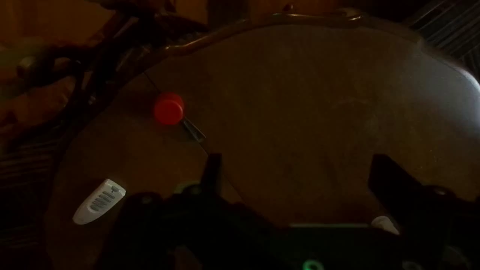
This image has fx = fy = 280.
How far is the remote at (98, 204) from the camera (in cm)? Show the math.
Physical size ≈ 4.9 cm
Opposite edges: (89, 195), (105, 212)
Apparent size = sqrt((105 - 89)^2 + (212 - 195)^2) = 23 px
Depth = focal length * physical size / apparent size = 280 * 4.9 / 23 = 59.7 cm
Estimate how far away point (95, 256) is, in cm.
67.6
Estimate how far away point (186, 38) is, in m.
0.502
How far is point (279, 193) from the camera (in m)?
0.662
